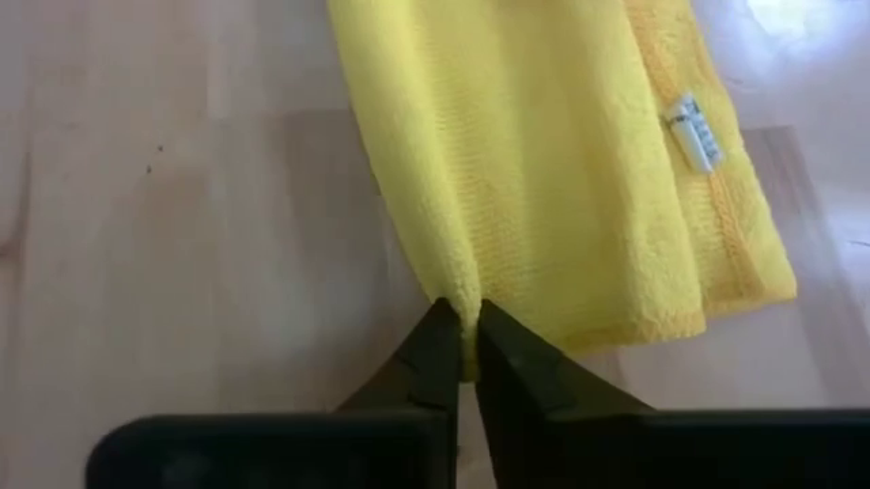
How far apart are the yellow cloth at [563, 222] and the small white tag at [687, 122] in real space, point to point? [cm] 4.5 cm
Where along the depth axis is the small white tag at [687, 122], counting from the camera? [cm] 12.0 cm
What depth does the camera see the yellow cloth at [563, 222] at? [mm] 116 mm
